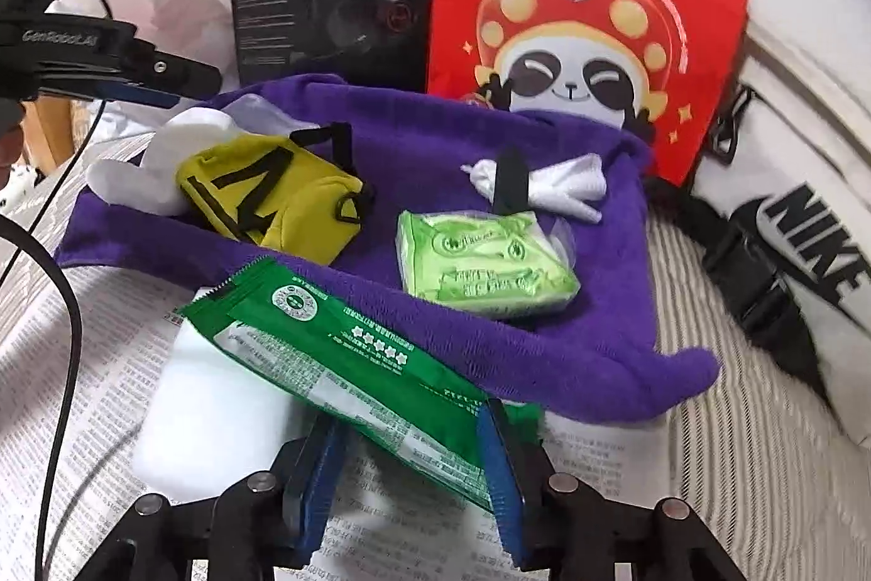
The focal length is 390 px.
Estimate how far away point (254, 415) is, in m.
0.102
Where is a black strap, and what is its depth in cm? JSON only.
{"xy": [734, 266], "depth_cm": 18.7}
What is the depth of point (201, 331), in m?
0.105
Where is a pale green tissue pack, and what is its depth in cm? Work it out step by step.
Position in the image: (490, 266)
Opposite edges: (399, 265), (568, 265)
Apparent size = 568 − 399 = 169 px
Actual size ≈ 7.4 cm
Depth = focal length × actual size / apparent size = 390 × 7.4 / 169 = 17.1 cm
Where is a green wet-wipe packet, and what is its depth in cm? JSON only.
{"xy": [266, 317], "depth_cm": 11.8}
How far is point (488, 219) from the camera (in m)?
0.176
